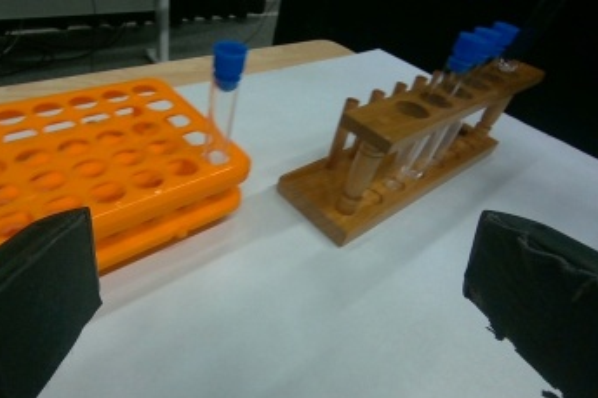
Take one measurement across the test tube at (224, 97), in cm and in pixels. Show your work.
Physical size ≈ 6.9 cm
Opposite edges: (217, 164), (232, 40)
Size in pixels = √((232 - 217)² + (164 - 40)²) = 125 px
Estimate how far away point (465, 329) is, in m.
0.22
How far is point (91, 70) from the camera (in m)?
1.69
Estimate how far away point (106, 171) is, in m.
0.21
